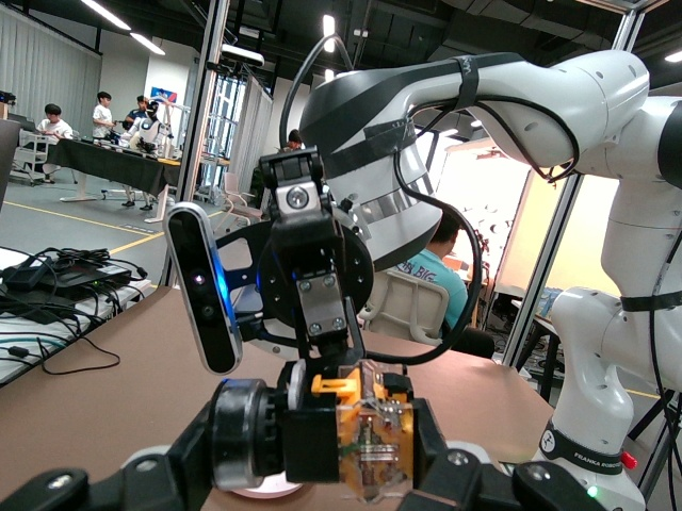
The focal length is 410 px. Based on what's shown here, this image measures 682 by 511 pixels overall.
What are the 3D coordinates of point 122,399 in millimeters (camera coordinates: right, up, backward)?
(-411, -258, -757)

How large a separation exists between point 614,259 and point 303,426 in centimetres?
64.6

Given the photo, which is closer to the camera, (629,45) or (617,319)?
(617,319)

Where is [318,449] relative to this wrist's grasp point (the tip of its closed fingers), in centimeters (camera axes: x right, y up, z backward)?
(0.2, 0.2, 3.3)

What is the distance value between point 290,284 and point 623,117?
0.457 m

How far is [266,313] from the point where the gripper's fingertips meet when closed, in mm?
106

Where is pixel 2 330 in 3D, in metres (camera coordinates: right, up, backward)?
(-0.721, -0.149, -0.864)

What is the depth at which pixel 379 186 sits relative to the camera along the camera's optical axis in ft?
1.226

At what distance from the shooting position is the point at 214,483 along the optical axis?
5.30 inches

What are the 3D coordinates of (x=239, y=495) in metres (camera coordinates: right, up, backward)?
(-0.156, -0.350, -0.609)

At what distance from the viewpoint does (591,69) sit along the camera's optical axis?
17.61 inches

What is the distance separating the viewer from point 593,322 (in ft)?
2.320

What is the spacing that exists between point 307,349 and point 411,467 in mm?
104

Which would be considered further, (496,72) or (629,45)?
(629,45)

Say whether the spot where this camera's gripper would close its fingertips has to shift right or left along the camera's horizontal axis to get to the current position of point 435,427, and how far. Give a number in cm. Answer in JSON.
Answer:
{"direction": "right", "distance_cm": 4.0}

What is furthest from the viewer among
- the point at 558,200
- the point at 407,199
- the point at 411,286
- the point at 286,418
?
the point at 411,286

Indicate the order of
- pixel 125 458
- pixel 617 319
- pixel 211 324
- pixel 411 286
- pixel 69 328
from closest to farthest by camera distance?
pixel 211 324 < pixel 125 458 < pixel 617 319 < pixel 69 328 < pixel 411 286

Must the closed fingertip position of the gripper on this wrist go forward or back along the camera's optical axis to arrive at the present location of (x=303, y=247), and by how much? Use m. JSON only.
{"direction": "forward", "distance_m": 0.040}

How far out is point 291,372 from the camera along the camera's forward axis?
150 millimetres

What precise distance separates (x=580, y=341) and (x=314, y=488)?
1.717 ft

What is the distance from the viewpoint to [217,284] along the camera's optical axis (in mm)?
245

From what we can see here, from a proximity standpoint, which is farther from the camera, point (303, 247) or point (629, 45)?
point (629, 45)

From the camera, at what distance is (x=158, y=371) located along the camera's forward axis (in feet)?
2.877

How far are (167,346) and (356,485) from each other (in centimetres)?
96.7

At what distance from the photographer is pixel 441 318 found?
2.083 metres

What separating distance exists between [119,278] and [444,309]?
4.757 feet

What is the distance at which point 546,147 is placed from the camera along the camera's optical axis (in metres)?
0.453
